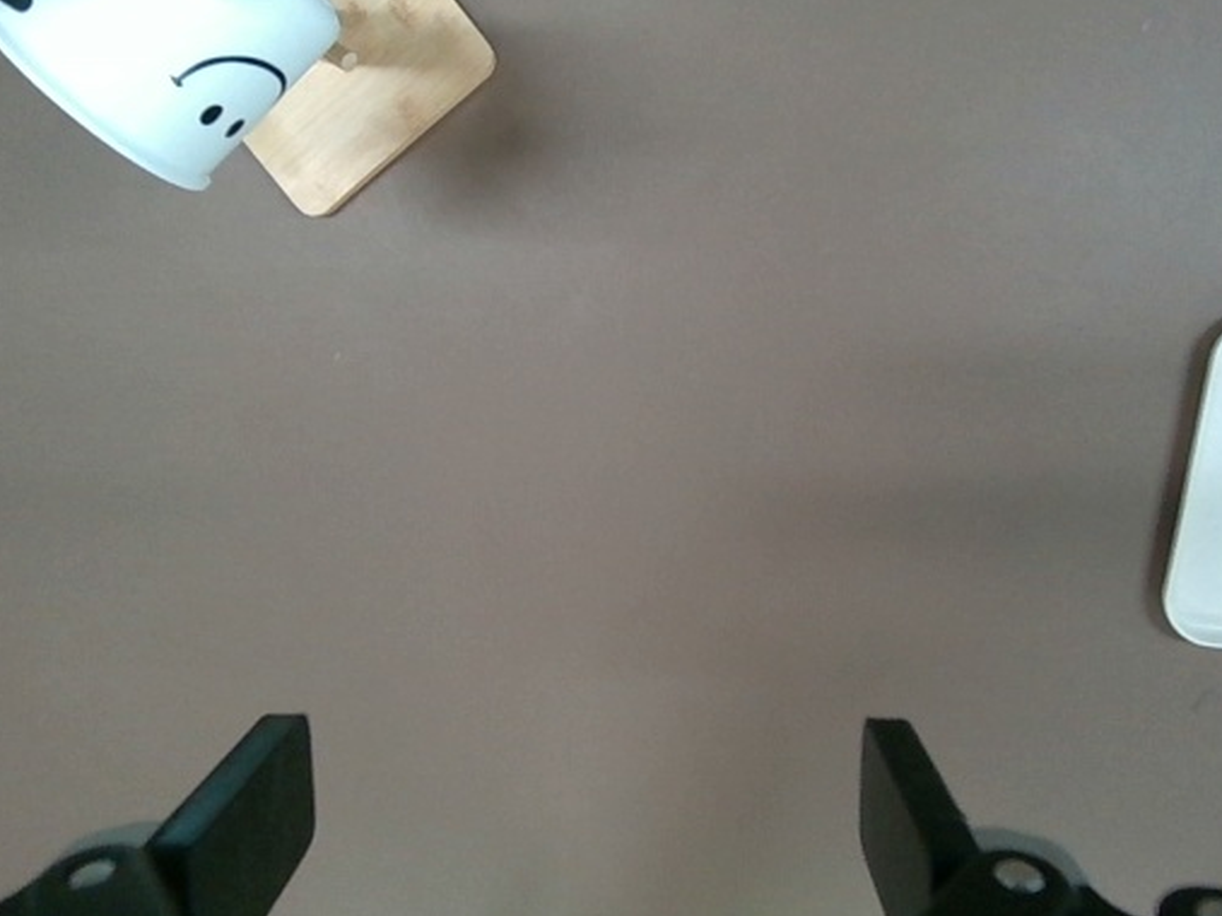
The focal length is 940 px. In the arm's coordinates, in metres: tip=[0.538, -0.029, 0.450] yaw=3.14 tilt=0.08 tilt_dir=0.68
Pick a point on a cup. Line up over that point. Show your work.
Cup: at (157, 34)
Going straight down, the gripper lands at: (675, 413)
Offset right in the image: about -0.159 m
Offset up in the image: about 0.170 m
Image right, in the arm's axes = (cos(yaw), sin(yaw)) = (cos(3.14), sin(3.14)) = (-1.000, 0.002)
Image up, in the arm's axes = (-sin(yaw), cos(yaw)) = (-0.002, -1.000)
Move = offset right * image right + offset up * image up = -0.159 * (-1.000, 0.002) + 0.170 * (-0.002, -1.000) = (0.159, -0.170) m
Goal = tip + move = (0.538, -0.029) + (0.159, -0.170) = (0.697, -0.199) m
Length of the move = sqrt(0.159^2 + (-0.170)^2) = 0.233 m
Lined up before the move (within 0.02 m)? 0.233 >= 0.02, so no
